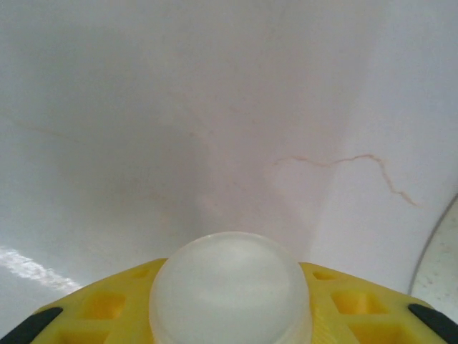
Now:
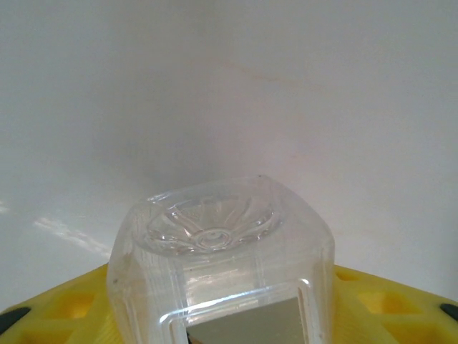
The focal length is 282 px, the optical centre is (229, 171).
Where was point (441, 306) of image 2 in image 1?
on the gripper
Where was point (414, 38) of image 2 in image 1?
[356, 241]
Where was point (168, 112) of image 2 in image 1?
hidden
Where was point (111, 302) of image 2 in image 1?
on the gripper
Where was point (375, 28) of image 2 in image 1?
[325, 237]
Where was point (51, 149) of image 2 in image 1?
out of view
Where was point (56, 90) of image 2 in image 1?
out of view
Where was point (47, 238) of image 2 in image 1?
out of view
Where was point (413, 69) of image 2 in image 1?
[350, 265]
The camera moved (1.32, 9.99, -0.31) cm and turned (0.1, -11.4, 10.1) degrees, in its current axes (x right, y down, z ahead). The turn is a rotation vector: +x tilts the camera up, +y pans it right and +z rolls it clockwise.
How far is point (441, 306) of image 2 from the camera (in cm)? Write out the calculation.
Same point in image 1: it moves with the camera, so can't triangulate
Depth by eye ≈ 6.2 cm
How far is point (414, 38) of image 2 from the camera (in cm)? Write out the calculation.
Same point in image 1: (356, 241)
Lens distortion: small
Without the rotation = (356, 241) rotated by (-0.1, 11.4, -10.1) degrees = (443, 219)
Shift in y = 219 − 38 = 181 px
Pixels from centre = 219 − 171 = 48 px
Depth = (focal length × move down − pixels from centre × move ahead) / shift = (282 × 9.99 − 48 × (-0.31)) / 181 = (2817.18 − (-14.88)) / 181 = 2832.06 / 181 = 15.6 cm
